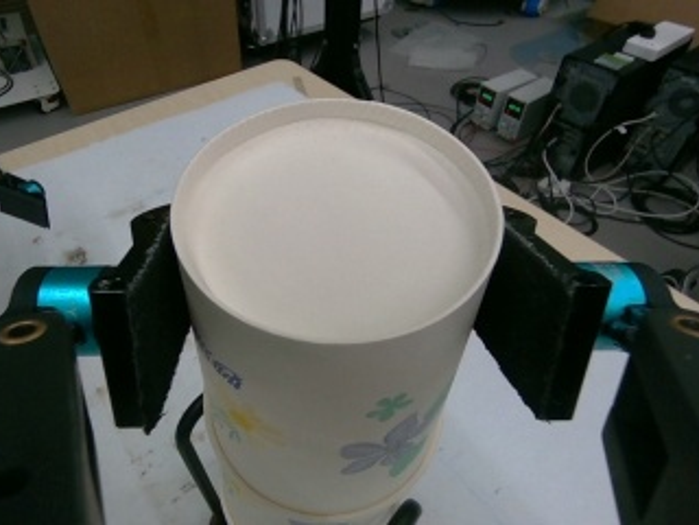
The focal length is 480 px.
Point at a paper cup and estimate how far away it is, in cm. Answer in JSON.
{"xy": [337, 215], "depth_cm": 8.7}
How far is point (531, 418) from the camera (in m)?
0.313
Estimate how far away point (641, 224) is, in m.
1.373
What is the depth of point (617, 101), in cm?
132.5
